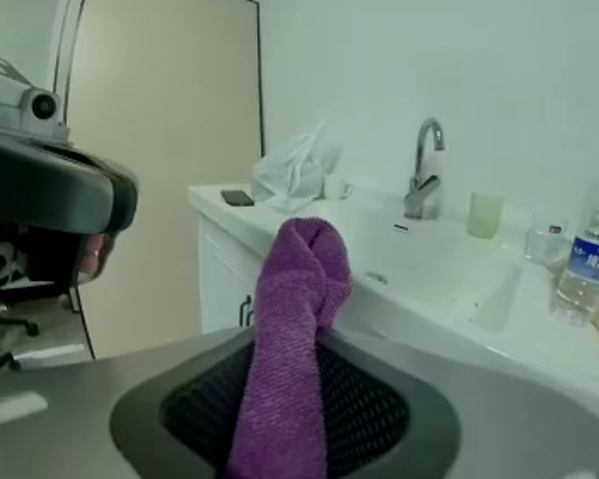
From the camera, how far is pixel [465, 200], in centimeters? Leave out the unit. 61.7
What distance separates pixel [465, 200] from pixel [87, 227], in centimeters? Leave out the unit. 75.5
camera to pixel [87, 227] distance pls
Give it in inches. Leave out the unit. 3.4
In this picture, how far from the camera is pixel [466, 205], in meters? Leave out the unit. 0.615
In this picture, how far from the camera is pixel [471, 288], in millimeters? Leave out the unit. 491
